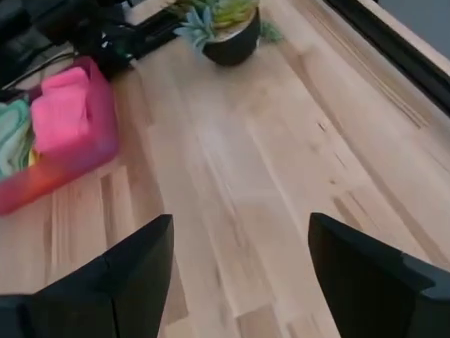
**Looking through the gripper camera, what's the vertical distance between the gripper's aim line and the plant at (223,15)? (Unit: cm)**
10.0 centimeters up.

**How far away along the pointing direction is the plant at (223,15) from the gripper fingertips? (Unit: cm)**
37.5 centimeters.

